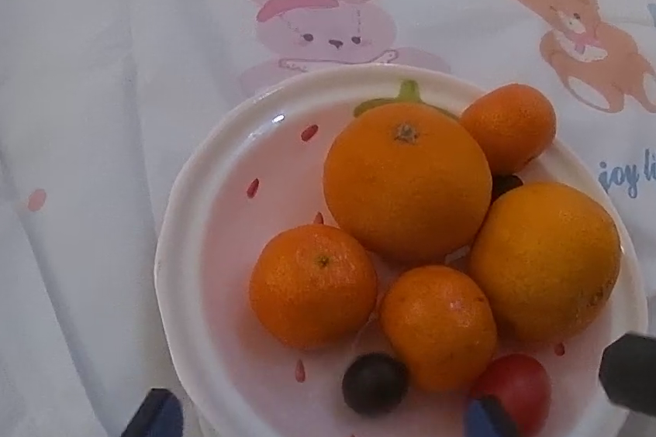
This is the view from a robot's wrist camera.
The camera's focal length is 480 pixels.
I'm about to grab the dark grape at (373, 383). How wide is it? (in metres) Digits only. 0.023
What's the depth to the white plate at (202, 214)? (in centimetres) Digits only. 17.5
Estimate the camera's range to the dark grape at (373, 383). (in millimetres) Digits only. 154
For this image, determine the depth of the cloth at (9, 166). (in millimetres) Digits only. 177
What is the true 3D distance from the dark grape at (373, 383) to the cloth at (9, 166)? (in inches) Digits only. 7.1
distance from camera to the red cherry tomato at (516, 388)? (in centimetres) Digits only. 15.0
